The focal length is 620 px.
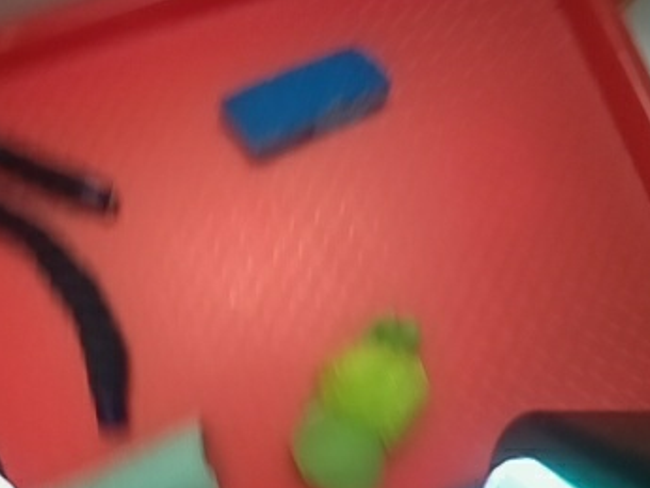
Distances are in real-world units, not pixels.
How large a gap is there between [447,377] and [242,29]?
190mm

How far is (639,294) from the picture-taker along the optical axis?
29.3 cm

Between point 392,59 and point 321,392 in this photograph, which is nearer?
point 321,392

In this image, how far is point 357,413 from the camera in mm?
243

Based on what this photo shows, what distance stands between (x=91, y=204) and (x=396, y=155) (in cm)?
14.3

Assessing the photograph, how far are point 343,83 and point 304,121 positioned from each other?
0.085ft

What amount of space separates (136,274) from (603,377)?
21.0cm

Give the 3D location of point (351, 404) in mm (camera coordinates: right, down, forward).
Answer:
(11, 62, 243)

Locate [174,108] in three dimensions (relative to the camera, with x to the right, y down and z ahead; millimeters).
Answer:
(-71, -65, 291)

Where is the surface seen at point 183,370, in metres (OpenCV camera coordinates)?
(-0.060, 0.055, 0.265)

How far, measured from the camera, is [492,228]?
293 millimetres

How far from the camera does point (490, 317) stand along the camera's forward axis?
0.284m

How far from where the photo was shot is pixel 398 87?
0.997 feet

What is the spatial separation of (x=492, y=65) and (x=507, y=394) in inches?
6.11

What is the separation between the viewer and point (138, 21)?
0.957 feet

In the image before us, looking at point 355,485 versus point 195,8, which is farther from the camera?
point 195,8

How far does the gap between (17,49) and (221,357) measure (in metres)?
0.176

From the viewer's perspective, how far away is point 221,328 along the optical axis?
27.0 centimetres

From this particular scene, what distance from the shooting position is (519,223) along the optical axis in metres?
0.295

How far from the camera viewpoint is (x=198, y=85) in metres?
0.294
